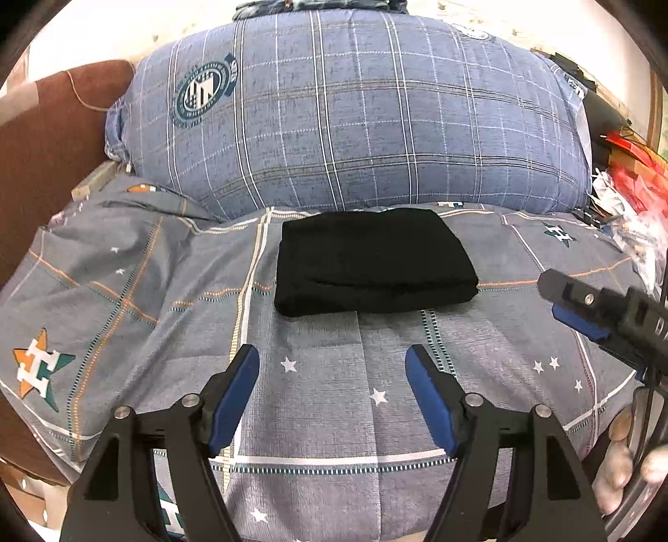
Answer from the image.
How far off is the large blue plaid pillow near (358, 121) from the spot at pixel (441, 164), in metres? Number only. 0.189
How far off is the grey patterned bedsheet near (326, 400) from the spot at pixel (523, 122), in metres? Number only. 0.697
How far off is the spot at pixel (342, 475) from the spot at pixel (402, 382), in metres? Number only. 0.107
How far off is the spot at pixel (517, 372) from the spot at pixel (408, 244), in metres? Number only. 0.197
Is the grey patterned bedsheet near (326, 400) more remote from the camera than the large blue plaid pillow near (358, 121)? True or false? False.
